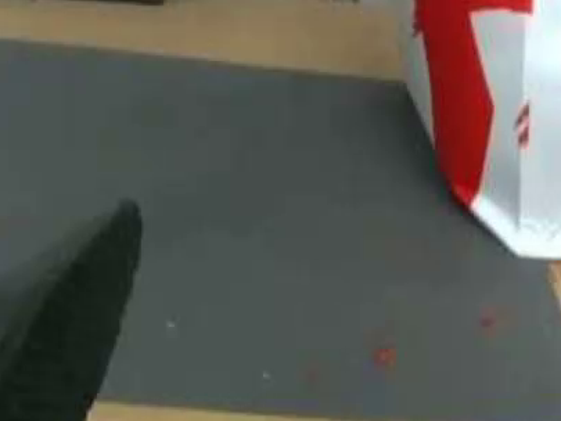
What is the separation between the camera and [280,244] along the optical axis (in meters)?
0.424

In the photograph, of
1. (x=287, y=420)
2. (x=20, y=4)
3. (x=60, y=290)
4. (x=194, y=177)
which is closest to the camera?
(x=60, y=290)

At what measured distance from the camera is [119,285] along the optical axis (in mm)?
116

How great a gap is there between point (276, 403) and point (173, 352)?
58 millimetres

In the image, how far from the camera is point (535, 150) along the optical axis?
0.403 m

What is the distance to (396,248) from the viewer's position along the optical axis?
0.426 meters

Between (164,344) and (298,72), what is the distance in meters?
0.377

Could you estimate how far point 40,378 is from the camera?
3.57 inches

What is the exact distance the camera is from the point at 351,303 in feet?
1.243

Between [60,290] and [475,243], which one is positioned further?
[475,243]

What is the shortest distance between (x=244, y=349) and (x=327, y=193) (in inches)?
6.25

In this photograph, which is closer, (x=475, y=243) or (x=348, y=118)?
(x=475, y=243)

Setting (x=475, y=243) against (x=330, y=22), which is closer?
(x=475, y=243)

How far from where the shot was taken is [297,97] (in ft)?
2.051

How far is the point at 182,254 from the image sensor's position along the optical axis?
410 mm

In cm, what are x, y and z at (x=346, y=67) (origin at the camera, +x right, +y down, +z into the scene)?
(7.0, -11.3, 70.1)

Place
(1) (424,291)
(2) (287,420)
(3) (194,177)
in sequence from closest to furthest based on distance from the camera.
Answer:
(2) (287,420)
(1) (424,291)
(3) (194,177)

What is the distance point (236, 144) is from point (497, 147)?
207 millimetres

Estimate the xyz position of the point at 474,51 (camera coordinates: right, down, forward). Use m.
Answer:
(0.124, -0.077, 0.422)

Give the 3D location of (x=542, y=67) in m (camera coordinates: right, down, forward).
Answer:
(0.157, -0.065, 0.390)

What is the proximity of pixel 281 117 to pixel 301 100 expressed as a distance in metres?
0.040

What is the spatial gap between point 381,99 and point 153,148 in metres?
0.225

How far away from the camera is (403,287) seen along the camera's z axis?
1.288 ft
